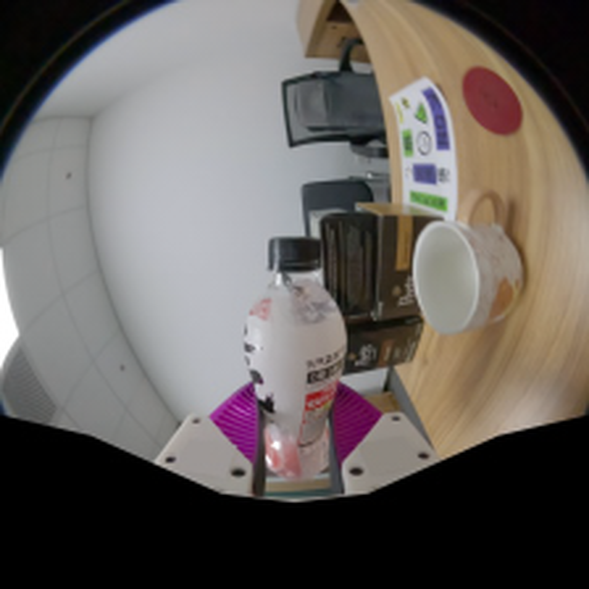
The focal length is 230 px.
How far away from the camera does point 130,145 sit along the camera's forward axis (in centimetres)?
107.3

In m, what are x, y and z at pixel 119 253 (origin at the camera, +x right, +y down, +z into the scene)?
(-1.410, -0.322, 1.424)

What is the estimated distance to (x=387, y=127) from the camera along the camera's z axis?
312mm

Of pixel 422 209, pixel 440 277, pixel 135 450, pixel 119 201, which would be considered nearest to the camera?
pixel 440 277

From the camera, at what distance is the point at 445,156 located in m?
0.196

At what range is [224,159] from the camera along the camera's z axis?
4.055 ft

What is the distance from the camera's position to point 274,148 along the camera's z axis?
1.234 m

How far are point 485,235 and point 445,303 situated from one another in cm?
8.3

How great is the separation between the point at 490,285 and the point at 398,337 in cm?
24.0

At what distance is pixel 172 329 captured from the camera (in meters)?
1.744

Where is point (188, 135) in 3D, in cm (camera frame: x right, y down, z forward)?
(-71.1, -105.4, 112.6)

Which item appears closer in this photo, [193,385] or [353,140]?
[353,140]

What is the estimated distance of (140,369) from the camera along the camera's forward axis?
1.888m

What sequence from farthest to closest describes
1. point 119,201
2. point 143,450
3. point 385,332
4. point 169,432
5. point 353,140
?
1. point 169,432
2. point 143,450
3. point 119,201
4. point 353,140
5. point 385,332

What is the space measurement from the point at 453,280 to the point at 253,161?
1413 mm

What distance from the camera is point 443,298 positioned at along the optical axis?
187 mm

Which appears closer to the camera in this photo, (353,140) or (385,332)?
(385,332)

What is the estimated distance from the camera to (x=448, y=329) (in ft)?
0.499

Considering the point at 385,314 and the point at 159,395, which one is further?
the point at 159,395

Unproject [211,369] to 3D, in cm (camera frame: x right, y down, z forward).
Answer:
(-76.8, 69.8, 194.8)

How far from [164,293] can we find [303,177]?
1.332 m

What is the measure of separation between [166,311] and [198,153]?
1.230 meters

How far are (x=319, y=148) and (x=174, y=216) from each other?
1066 millimetres
